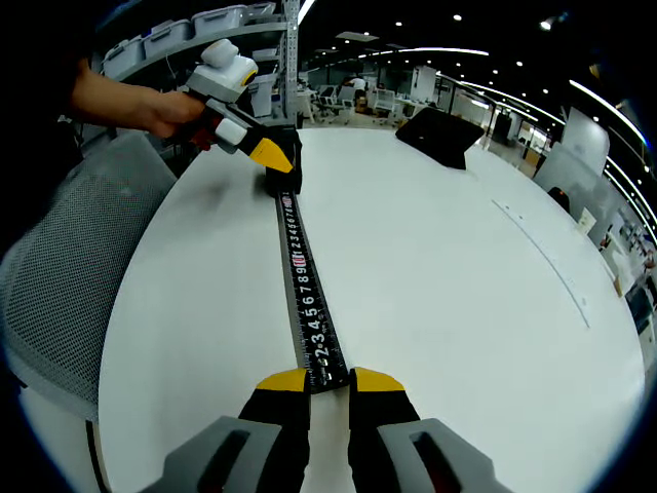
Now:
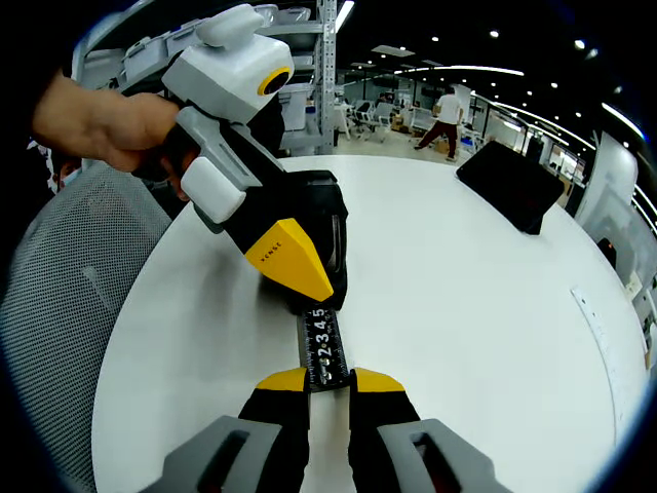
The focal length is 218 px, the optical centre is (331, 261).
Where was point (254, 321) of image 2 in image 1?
[250, 205]
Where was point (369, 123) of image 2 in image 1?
[332, 107]
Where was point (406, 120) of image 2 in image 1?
[369, 102]
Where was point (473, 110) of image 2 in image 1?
[439, 90]
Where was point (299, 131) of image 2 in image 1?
[266, 117]
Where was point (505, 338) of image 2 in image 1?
[417, 209]
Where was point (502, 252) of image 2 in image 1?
[422, 174]
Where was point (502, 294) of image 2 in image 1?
[416, 191]
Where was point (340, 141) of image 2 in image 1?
[304, 125]
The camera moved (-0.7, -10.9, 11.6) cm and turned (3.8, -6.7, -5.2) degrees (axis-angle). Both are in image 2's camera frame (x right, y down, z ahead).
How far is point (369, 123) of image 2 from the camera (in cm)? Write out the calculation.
Same point in image 1: (332, 107)
Lens distortion: too large to triangulate
Estimated depth ≈ 356.1 cm
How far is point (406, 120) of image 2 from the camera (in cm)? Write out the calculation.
Same point in image 1: (369, 102)
Lens distortion: too large to triangulate
Estimated depth ≈ 372.8 cm
